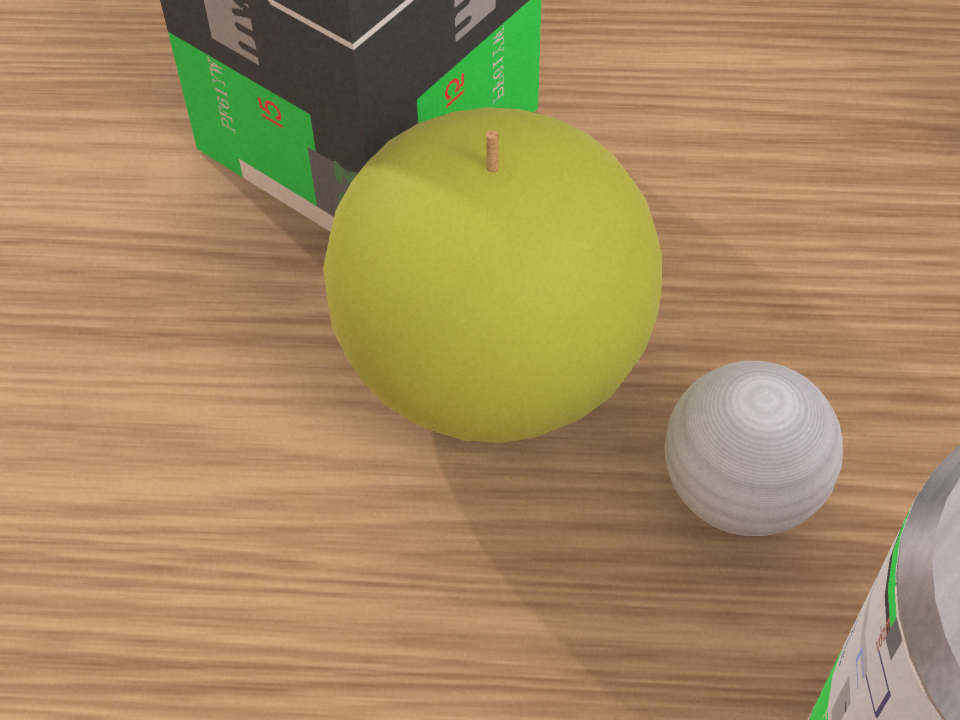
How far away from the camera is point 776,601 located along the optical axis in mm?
319

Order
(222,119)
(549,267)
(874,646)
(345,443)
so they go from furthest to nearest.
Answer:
1. (222,119)
2. (345,443)
3. (549,267)
4. (874,646)

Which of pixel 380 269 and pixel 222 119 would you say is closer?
pixel 380 269

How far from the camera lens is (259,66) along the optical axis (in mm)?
348

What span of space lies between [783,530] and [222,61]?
18.2 cm

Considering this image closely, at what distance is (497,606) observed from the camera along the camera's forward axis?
319 millimetres

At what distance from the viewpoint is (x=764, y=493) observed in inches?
11.86

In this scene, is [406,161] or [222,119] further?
[222,119]

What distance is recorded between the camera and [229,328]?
0.365 m

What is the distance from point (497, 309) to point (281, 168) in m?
0.111

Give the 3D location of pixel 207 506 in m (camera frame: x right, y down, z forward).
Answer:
(-0.065, 0.035, 0.335)

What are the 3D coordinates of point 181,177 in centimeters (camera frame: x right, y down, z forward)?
(-8.4, -5.2, 39.7)

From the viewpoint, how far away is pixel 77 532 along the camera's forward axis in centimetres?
33.1

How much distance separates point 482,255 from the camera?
0.291m

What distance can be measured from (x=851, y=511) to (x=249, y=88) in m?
0.183

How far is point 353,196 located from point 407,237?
2.3cm

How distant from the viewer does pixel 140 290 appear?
0.373 metres
